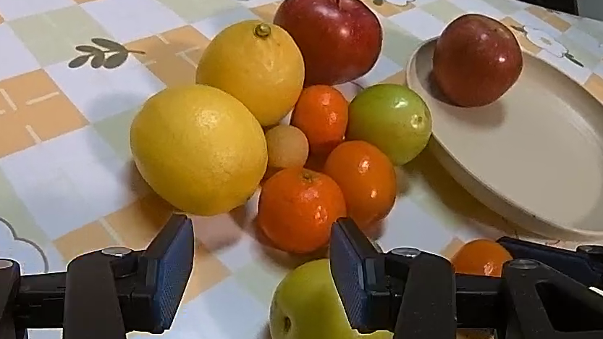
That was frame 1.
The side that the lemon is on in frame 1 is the left.
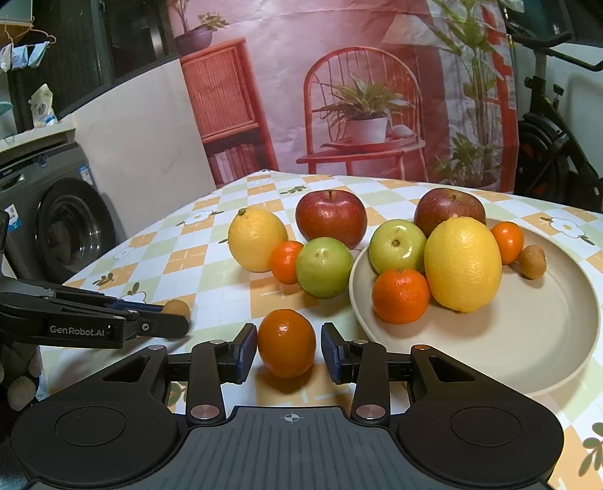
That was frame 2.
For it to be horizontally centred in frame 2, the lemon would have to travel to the left.
